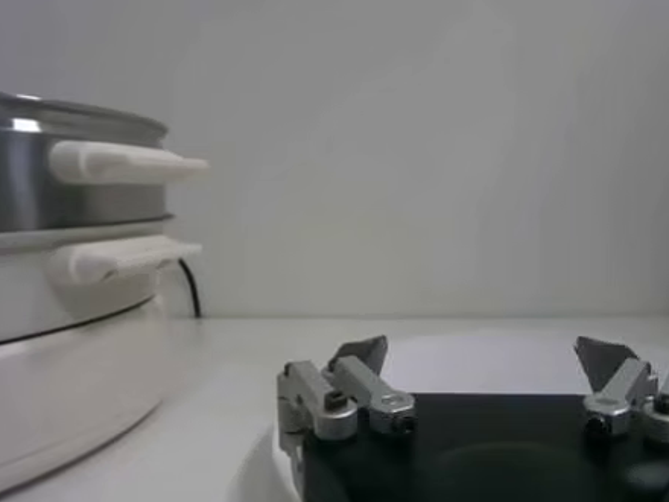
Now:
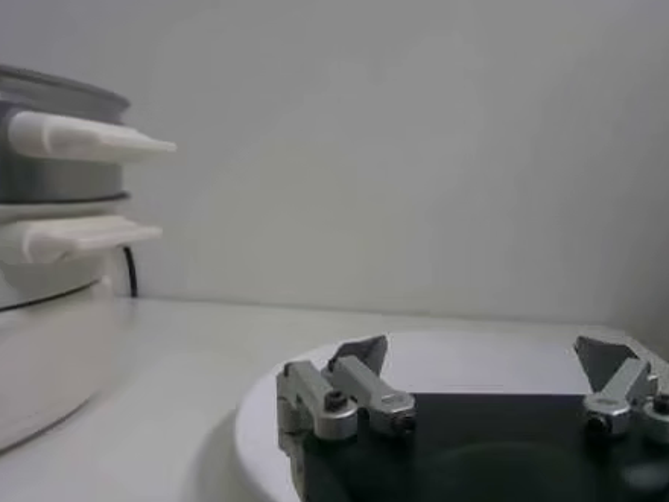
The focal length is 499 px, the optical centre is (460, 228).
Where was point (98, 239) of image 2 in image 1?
[138, 257]
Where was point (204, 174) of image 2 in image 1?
[251, 193]
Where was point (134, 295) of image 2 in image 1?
[197, 316]
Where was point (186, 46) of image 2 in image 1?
[224, 72]
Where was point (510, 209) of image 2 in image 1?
[554, 200]
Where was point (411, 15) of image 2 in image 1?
[435, 15]
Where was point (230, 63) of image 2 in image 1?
[266, 83]
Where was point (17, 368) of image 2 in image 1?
[77, 385]
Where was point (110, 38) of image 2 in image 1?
[157, 74]
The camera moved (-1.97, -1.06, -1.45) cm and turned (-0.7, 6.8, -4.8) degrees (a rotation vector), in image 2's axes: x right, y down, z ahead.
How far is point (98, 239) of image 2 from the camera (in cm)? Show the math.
In image 1: (138, 257)
Lens distortion: small
With the camera's turn undone = (138, 257) rotated by (0.7, -6.8, 4.8) degrees = (46, 221)
Shift in x = 46 - 98 = -52 px
Pixels from centre = 46 - 460 = -414 px
Depth = (focal length * move right - pixels from centre * move ahead) / shift = (499 * (-1.97) - (-414) * (-1.45)) / (-52) = (-983.03 - 600.3) / (-52) = -1583.33 / (-52) = 30.4 cm
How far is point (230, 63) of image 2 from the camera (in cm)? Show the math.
In image 1: (266, 83)
Lens distortion: small
With the camera's turn undone = (266, 83) rotated by (0.7, -6.8, 4.8) degrees = (208, 49)
Shift in x = 208 - 230 = -22 px
Pixels from centre = 208 - 460 = -252 px
Depth = (focal length * move right - pixels from centre * move ahead) / shift = (499 * (-1.97) - (-252) * (-1.45)) / (-22) = (-983.03 - 365.4) / (-22) = -1348.43 / (-22) = 61.3 cm
